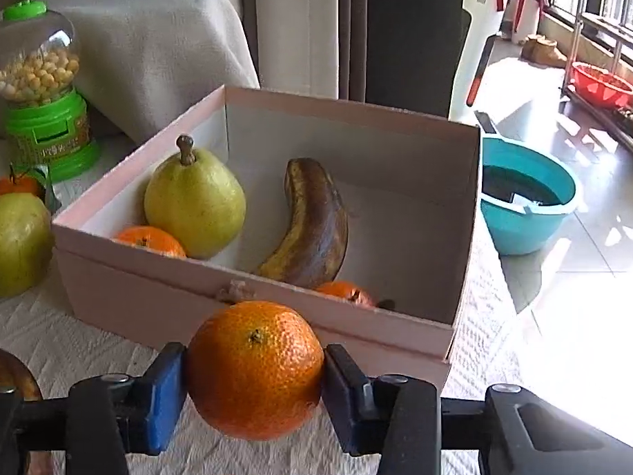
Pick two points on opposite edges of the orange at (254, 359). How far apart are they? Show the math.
Physical span ≈ 3.5 cm
Endpoints: (254, 301), (254, 439)
Span in pixels = 439 − 301 = 138 px
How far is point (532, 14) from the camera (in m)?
2.617
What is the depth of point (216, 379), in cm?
12.0
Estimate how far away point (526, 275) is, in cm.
107.7
